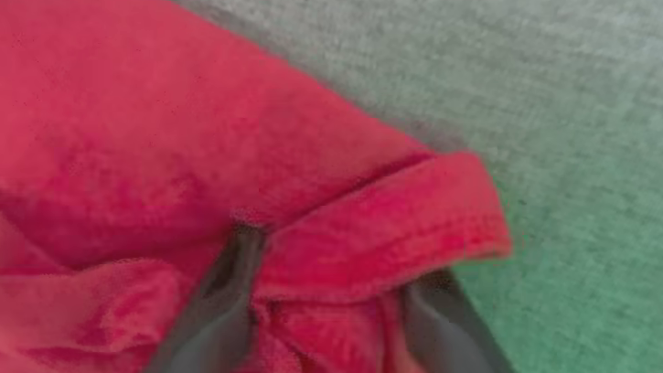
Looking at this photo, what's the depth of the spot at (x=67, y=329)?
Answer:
Depth: 10.7 cm.
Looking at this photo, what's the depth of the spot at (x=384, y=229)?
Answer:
Depth: 8.6 cm.
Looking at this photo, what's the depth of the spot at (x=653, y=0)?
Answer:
Depth: 6.9 cm.
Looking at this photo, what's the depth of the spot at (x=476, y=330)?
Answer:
Depth: 7.6 cm.
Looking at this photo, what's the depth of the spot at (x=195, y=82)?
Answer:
Depth: 8.9 cm.
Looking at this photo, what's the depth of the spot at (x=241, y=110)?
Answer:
Depth: 8.8 cm.
